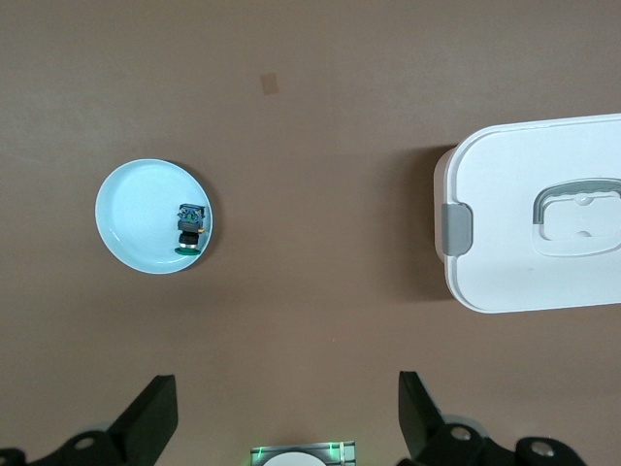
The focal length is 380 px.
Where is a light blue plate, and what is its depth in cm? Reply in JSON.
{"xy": [141, 196], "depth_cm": 60.3}
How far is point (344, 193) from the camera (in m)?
0.606
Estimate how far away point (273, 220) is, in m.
0.616
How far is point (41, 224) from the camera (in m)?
0.617
